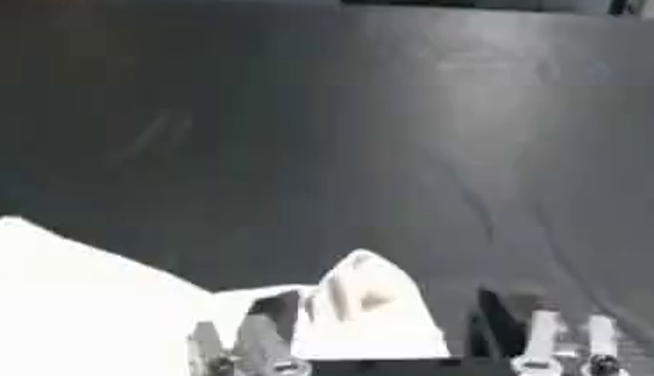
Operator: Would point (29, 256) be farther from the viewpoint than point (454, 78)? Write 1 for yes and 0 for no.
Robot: 0
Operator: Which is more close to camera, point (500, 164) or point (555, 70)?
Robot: point (500, 164)
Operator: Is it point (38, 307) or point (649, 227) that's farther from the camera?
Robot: point (649, 227)
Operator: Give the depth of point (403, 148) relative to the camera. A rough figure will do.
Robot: about 13 inches
